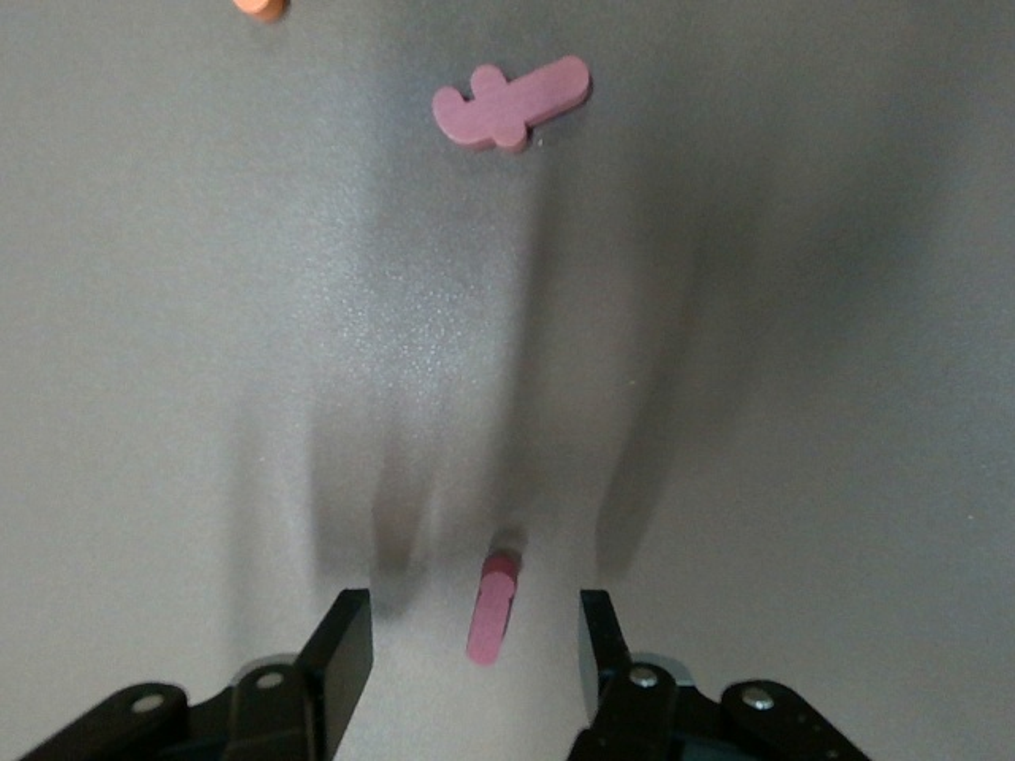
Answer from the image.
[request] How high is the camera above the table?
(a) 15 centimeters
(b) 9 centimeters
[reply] a
